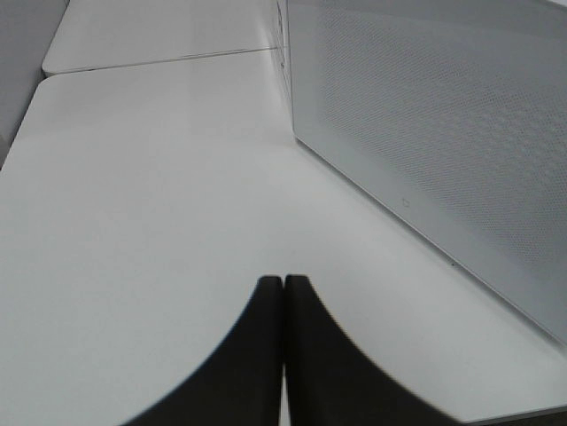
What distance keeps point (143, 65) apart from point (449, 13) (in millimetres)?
538

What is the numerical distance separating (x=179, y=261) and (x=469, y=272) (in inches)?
11.04

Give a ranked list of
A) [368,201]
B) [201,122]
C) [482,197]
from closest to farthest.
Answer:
1. [482,197]
2. [368,201]
3. [201,122]

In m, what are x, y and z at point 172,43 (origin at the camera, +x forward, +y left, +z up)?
(0.744, 0.185, 0.253)

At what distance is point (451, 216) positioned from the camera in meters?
0.383

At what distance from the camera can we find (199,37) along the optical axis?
0.752m

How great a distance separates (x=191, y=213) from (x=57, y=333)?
0.556 ft

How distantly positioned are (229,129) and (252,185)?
0.366ft

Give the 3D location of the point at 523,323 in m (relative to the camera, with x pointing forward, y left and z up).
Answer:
(0.375, -0.205, -0.110)

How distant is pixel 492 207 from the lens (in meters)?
0.338

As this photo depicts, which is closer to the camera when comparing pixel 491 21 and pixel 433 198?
pixel 491 21

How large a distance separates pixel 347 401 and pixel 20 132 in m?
0.662

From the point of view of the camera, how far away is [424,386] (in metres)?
0.346

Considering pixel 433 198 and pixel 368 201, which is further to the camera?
pixel 368 201

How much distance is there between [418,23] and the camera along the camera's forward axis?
31.1 cm

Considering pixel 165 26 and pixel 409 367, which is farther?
pixel 165 26

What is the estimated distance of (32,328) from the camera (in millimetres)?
403

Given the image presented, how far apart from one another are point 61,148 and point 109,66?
19.8 cm

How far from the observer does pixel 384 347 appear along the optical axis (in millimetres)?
369

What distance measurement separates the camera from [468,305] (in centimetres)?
38.8

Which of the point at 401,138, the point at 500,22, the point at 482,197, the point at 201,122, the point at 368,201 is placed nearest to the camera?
the point at 500,22

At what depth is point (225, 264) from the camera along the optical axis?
436 mm

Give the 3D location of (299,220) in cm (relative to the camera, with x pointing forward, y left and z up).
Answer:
(46.7, -1.8, -2.9)
